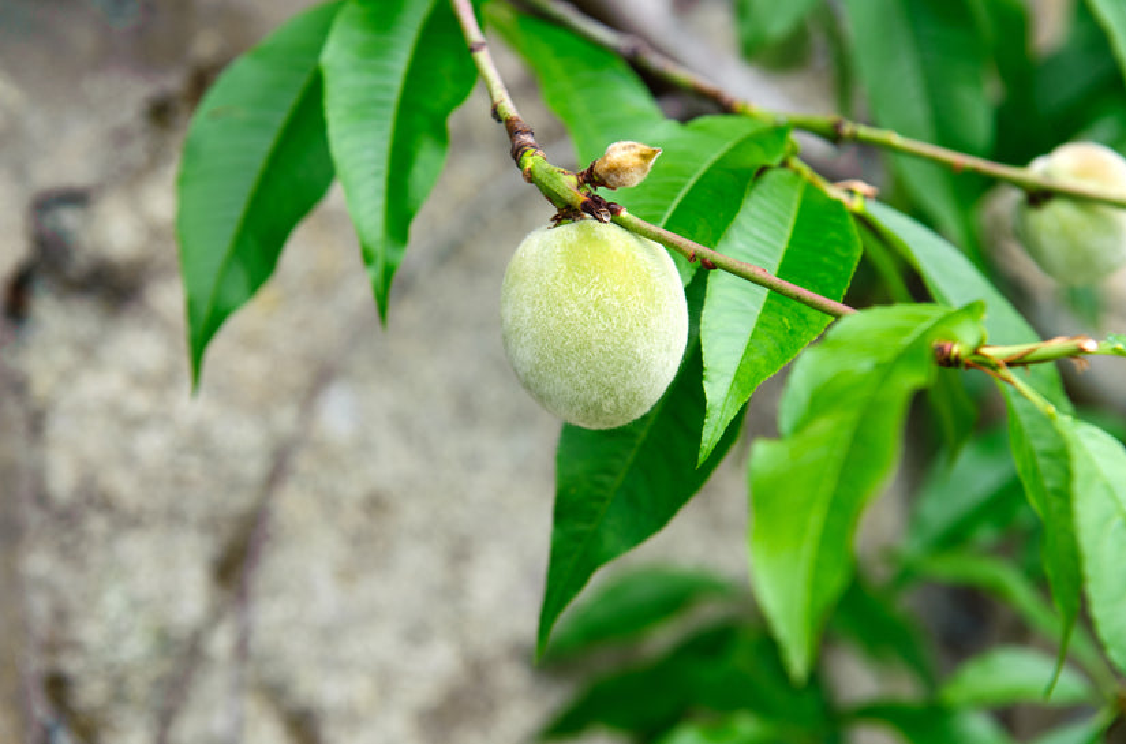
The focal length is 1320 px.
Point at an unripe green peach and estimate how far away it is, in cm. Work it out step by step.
Position in the image: (594, 321)
Edges: (564, 225), (621, 425)
Span in pixels = √((621 − 564)² + (425 − 225)²) = 208 px
Real span ≈ 4.1 cm
Distance from the camera = focal length × real span / span in pixels = 1320 × 4.1 / 208 = 26.0 cm
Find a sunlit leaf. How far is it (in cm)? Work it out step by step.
Position in the image: (837, 460)
Edges: (771, 630), (900, 305)
Span in pixels = √((900 − 771)² + (630 − 305)²) = 350 px
Real span ≈ 6.8 cm
Distance from the camera = focal length × real span / span in pixels = 1320 × 6.8 / 350 = 25.6 cm
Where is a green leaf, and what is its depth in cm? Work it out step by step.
Position in the image: (654, 444)
Edges: (539, 645), (736, 120)
Span in pixels = √((736 − 539)² + (645 − 120)²) = 561 px
Real span ≈ 12.9 cm
Distance from the camera = focal length × real span / span in pixels = 1320 × 12.9 / 561 = 30.4 cm
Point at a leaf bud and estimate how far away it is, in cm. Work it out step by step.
Position in the image: (624, 164)
Edges: (594, 178), (659, 149)
Span in pixels = √((659 − 594)² + (178 − 149)²) = 71 px
Real span ≈ 1.3 cm
Distance from the camera = focal length × real span / span in pixels = 1320 × 1.3 / 71 = 24.2 cm
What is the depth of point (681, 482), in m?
0.299
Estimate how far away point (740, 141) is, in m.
0.319
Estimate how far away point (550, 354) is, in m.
0.265
